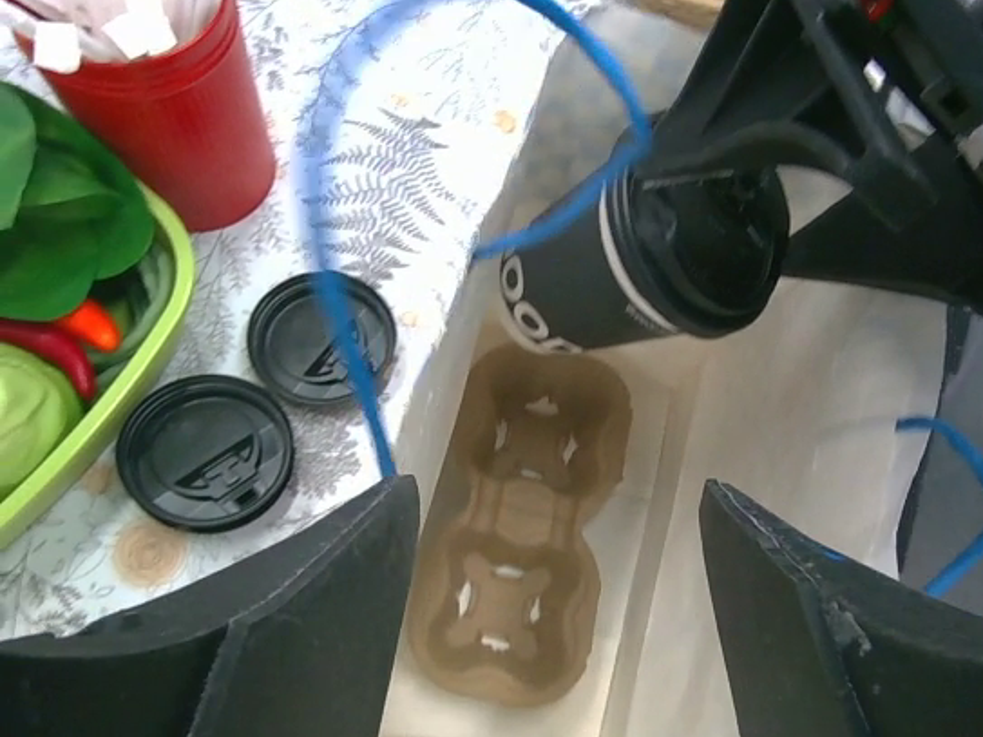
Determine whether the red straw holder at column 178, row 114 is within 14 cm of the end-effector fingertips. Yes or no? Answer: No
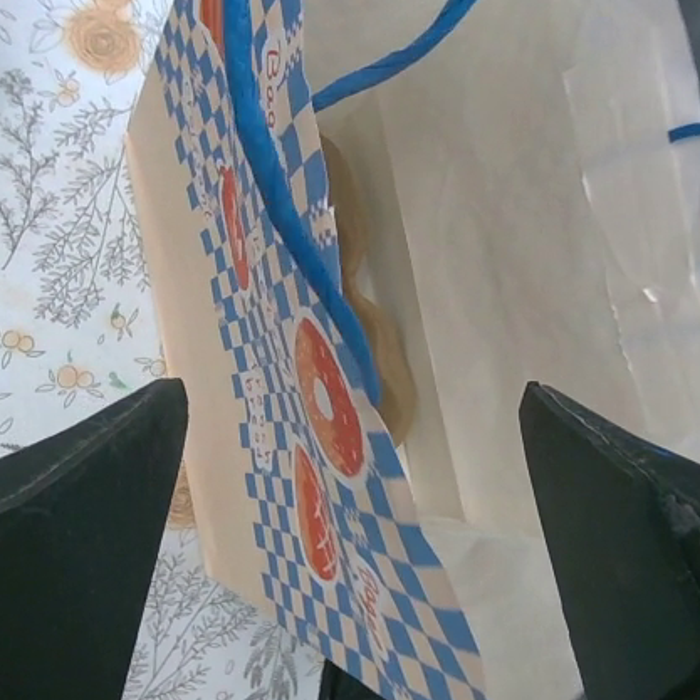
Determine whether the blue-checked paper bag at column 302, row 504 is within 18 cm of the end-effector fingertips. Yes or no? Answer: Yes
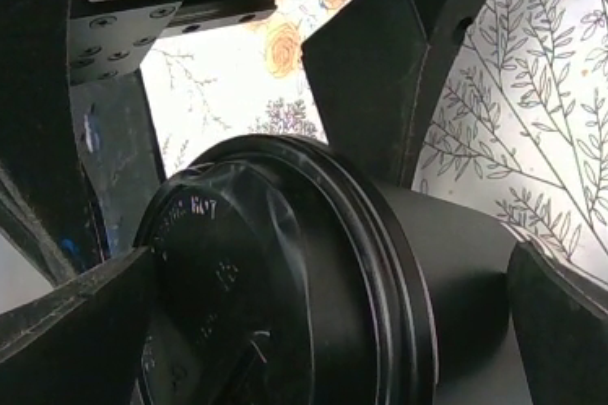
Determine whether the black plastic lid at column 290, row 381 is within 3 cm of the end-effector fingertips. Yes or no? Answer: No
